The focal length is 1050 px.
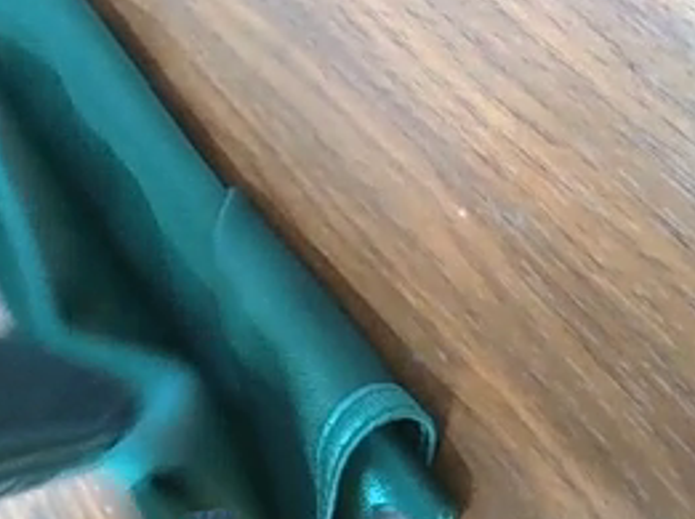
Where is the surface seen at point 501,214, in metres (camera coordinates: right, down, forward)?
(0.024, -0.007, 0.170)

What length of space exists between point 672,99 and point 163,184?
12.4 cm

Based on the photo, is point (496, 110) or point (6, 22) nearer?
point (496, 110)

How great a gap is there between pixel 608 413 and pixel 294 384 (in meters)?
0.062

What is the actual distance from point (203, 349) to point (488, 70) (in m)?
0.091

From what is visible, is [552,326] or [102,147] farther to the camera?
[102,147]

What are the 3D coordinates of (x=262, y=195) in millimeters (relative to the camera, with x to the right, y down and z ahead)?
(-18, -13, 226)

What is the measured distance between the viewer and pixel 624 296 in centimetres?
15.1

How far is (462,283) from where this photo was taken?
0.585 ft

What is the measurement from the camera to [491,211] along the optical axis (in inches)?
6.74

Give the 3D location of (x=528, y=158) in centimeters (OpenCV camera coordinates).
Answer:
(2.7, -1.5, 16.4)

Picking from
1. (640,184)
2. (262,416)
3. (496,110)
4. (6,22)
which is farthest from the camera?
(6,22)

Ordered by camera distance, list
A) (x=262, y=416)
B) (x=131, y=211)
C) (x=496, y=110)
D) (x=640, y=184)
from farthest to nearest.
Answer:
(x=131, y=211), (x=262, y=416), (x=496, y=110), (x=640, y=184)

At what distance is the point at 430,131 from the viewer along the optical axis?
18.1 cm

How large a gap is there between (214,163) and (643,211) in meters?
0.118

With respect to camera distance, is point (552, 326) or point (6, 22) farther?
point (6, 22)

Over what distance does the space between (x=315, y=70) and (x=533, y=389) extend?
77 mm

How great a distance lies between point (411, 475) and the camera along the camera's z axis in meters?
0.184

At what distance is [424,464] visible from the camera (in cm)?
18.9

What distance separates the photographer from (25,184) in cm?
24.9

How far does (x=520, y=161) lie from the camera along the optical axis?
16.5cm

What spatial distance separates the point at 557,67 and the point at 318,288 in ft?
0.230

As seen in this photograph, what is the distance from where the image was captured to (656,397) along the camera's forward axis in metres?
0.148
